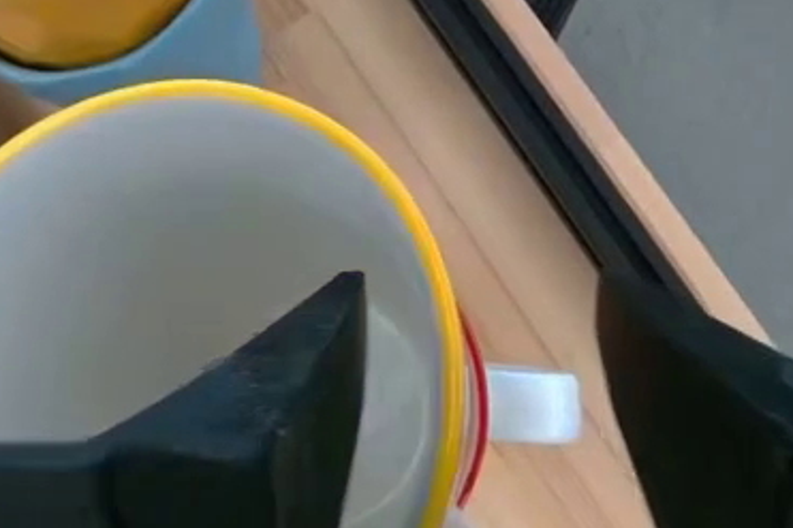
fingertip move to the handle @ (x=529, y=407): 0.6 inches to the right, 2.2 inches down and 1.6 inches forward
